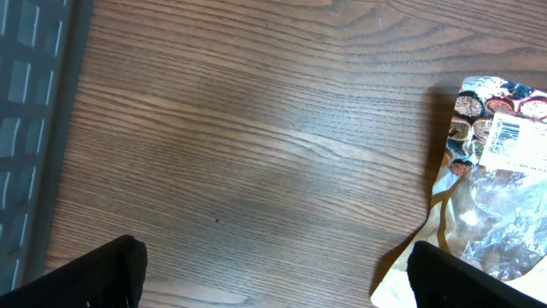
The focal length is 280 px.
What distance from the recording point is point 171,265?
260 mm

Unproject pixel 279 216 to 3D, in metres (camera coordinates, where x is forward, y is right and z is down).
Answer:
(0.256, 0.004, 0.057)

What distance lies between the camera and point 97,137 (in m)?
0.25

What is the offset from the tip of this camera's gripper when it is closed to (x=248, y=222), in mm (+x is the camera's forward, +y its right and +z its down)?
(161, -23, 28)

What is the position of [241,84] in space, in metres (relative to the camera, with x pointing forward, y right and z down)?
(0.249, -0.030, -0.063)

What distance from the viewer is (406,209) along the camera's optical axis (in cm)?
25.5

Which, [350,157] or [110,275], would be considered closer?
[110,275]

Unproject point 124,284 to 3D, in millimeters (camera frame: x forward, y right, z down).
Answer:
(86, -47, 41)

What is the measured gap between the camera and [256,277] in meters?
0.26

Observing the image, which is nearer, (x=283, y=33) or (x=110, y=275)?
(x=110, y=275)

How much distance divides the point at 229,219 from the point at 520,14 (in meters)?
0.32

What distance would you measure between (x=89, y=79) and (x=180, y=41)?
0.297 ft

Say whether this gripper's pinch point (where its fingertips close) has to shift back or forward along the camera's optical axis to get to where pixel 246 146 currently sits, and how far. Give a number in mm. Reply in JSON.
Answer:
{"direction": "forward", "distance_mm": 157}

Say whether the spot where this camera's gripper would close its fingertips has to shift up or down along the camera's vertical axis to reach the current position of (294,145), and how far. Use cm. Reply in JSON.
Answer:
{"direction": "up", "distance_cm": 4.3}

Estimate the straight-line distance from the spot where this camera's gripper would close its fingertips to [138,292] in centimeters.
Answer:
4.8

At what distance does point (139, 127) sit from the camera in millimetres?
252

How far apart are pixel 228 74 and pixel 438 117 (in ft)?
0.64

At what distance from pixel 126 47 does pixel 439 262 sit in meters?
0.28

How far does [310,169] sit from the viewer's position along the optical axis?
0.25 meters

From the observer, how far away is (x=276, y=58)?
0.811ft

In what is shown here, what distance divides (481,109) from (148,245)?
306 mm

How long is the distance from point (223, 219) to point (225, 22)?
17.7 centimetres

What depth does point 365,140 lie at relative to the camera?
0.825ft

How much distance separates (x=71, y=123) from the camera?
252 mm

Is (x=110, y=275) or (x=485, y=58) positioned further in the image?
(x=485, y=58)
